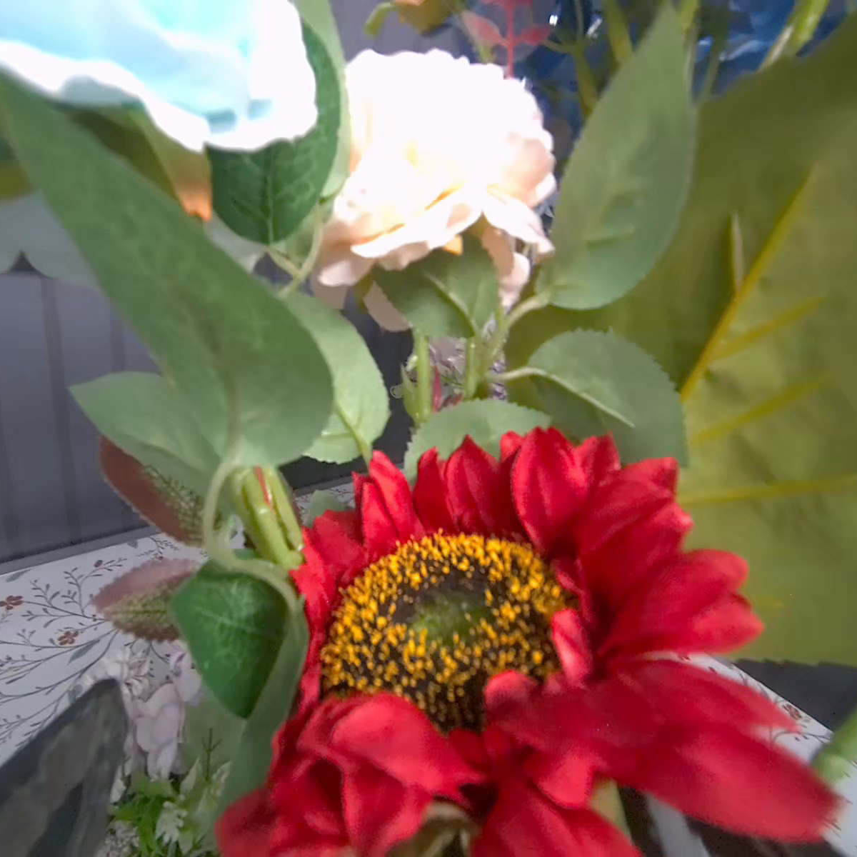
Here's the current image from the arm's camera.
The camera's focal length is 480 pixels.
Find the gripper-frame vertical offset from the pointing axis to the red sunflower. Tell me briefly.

0.023 meters up in the tool frame.

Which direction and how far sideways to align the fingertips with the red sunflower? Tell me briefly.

0.027 meters to the right, approximately.

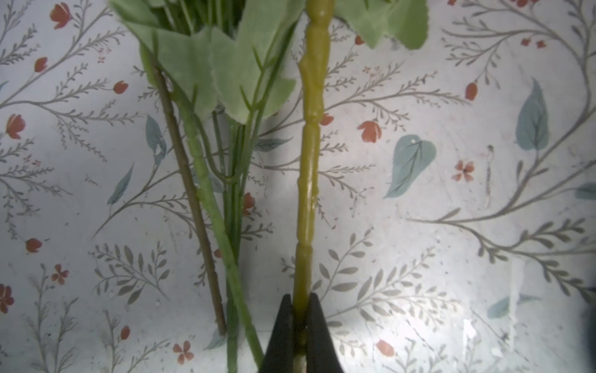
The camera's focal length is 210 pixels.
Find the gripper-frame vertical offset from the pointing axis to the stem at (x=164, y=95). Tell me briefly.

0.078 meters up in the tool frame.

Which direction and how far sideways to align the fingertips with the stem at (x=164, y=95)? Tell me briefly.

0.073 meters to the left, approximately.

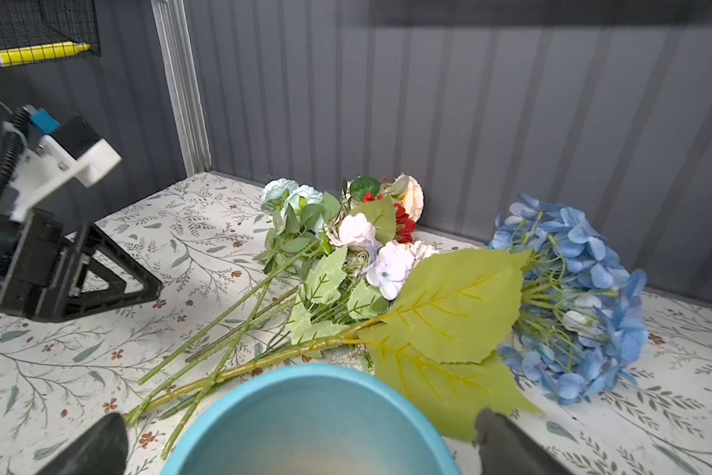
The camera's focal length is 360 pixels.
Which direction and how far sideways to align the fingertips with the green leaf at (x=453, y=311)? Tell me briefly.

0.130 meters to the right, approximately.

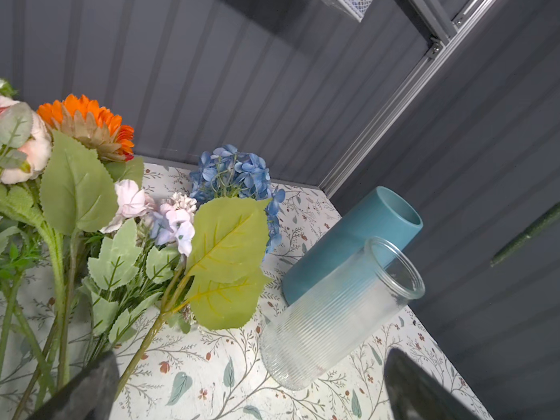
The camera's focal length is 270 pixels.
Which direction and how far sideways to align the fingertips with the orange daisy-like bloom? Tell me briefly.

0.174 meters to the left, approximately.

